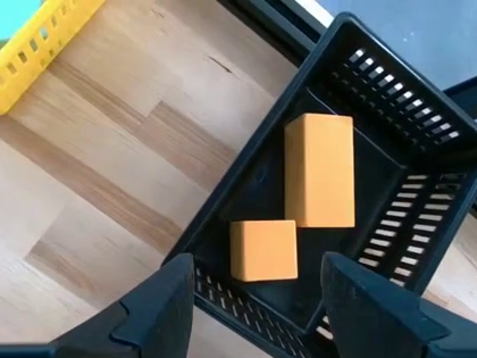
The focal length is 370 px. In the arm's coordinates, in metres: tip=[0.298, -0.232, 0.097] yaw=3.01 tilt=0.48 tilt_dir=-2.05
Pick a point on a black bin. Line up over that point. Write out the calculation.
Black bin: pixel (391, 171)
Spot straight below the gripper: (214, 254)
Gap right in the image ≈ 0.115 m
Gap up in the image ≈ 0.054 m
Image right, in the arm's axes = (cos(yaw), sin(yaw)) = (cos(3.01), sin(3.01)) = (-0.991, 0.131)
Image up, in the arm's axes = (-sin(yaw), cos(yaw)) = (-0.131, -0.991)
Move = gap right · image right + gap up · image up = 0.115 · (-0.991, 0.131) + 0.054 · (-0.131, -0.991) = (-0.121, -0.038) m
Target = tip + move = (0.298, -0.232) + (-0.121, -0.038) = (0.177, -0.270) m
Distance to move = √((-0.121)² + (-0.038)²) = 0.127 m
Already lined up (within 0.02 m)? 0.127 ≥ 0.02, so no
